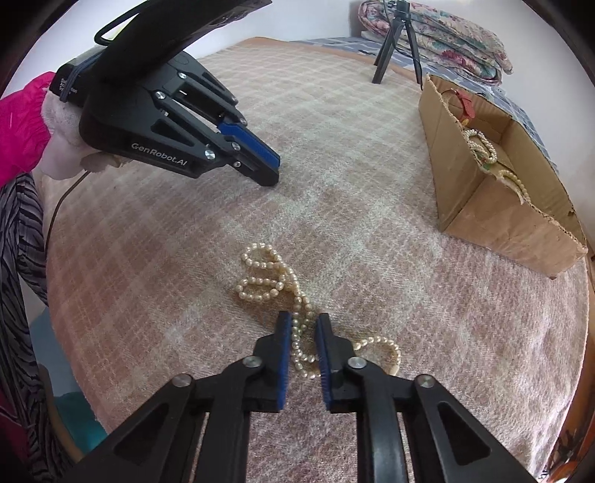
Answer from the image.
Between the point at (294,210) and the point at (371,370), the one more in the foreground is the point at (371,370).
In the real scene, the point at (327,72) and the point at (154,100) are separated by 34.1 cm, point to point.
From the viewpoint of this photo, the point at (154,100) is 8.5 cm away.
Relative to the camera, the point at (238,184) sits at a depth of 16.7 cm.
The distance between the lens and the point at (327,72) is 29.7 cm.
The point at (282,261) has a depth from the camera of 13.8 cm.
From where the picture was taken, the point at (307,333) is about 11.8 cm away.
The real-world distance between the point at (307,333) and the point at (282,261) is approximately 4.6 cm.
